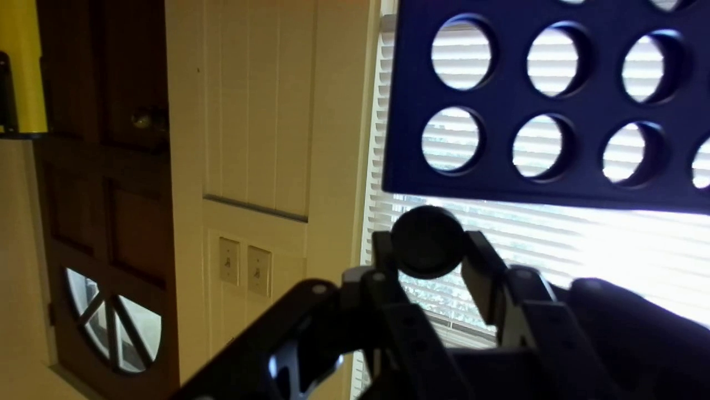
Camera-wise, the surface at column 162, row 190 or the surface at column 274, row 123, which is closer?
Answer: the surface at column 274, row 123
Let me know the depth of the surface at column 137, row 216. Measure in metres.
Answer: 1.147m
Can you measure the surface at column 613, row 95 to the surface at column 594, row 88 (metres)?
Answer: 0.008m
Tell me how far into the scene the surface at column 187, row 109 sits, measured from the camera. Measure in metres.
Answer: 0.924m
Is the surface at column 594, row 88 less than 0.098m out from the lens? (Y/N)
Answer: N
